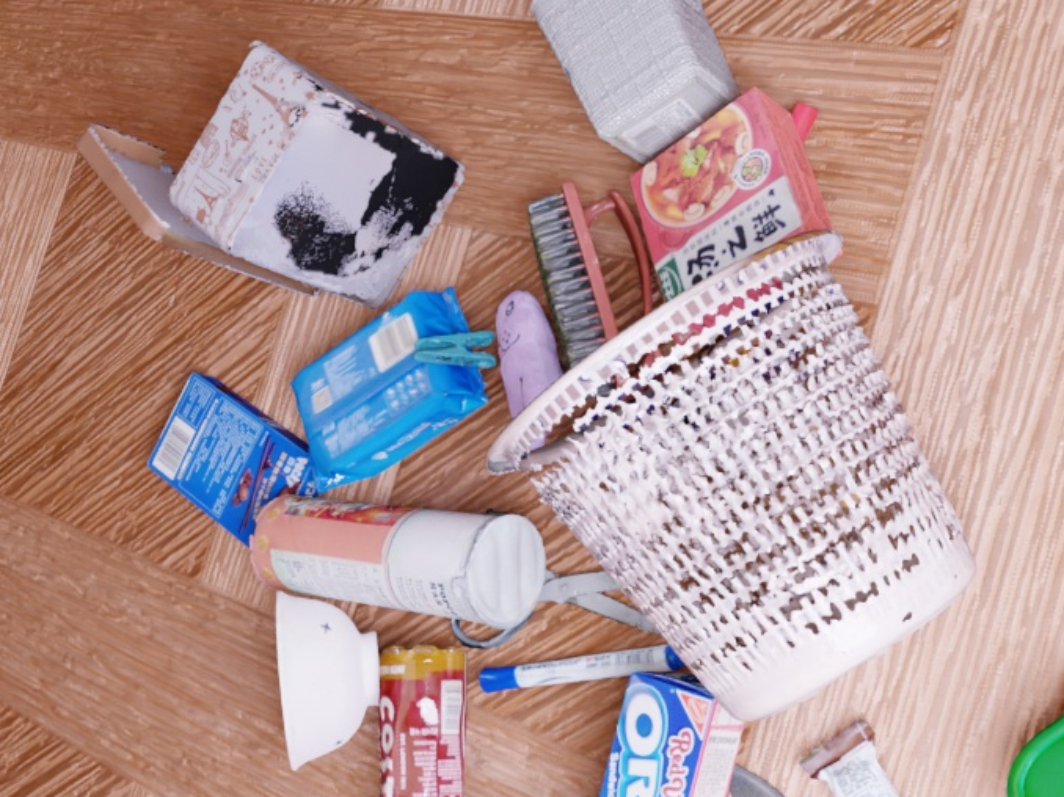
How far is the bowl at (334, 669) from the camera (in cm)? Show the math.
Edge pixels: (291, 595), (298, 769)
Actual size across the line of sight ≈ 11.7 cm
Size in the image = √((298 - 291)² + (769 - 595)²) = 174 px
Focal length ≈ 1440 px
Depth = focal length × actual size / size in the image = 1440 × 11.7 / 174 = 96.8 cm
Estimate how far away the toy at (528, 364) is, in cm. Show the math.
Edge pixels: (514, 291), (537, 399)
Actual size across the line of sight ≈ 7.3 cm
Size in the image = √((537 - 514)² + (399 - 291)²) = 110 px
Depth = focal length × actual size / size in the image = 1440 × 7.3 / 110 = 95.6 cm
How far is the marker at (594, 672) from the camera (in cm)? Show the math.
Edge pixels: (478, 681), (679, 656)
Actual size across the line of sight ≈ 12.6 cm
Size in the image = √((679 - 478)² + (681 - 656)²) = 203 px
Depth = focal length × actual size / size in the image = 1440 × 12.6 / 203 = 89.4 cm
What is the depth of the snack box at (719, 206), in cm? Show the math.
Edge pixels: (634, 198), (816, 116)
Actual size across the line of sight ≈ 12.2 cm
Size in the image = √((816 - 634)² + (198 - 116)²) = 200 px
Depth = focal length × actual size / size in the image = 1440 × 12.2 / 200 = 87.8 cm
